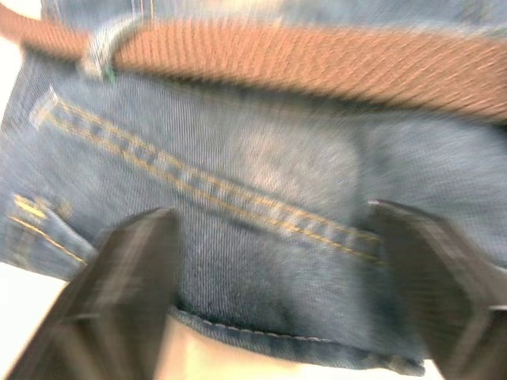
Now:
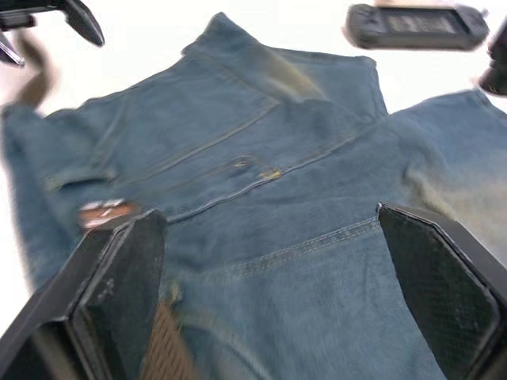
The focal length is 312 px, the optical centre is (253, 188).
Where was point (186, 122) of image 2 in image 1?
out of view
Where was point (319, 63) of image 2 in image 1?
out of view
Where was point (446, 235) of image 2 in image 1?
on the gripper
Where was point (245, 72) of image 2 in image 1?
out of view
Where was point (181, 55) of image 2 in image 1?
out of view
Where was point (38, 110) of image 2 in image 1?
out of view
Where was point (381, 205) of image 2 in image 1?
on the gripper
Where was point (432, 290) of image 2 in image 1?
on the gripper
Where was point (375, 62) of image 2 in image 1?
out of view
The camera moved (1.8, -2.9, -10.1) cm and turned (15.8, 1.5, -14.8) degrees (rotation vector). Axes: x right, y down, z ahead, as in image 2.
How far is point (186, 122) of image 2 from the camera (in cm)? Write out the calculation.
In image 1: out of view, so can't triangulate
Estimated depth: about 31.8 cm
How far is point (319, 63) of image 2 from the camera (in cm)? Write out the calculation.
In image 1: out of view, so can't triangulate
Estimated depth: about 40.3 cm
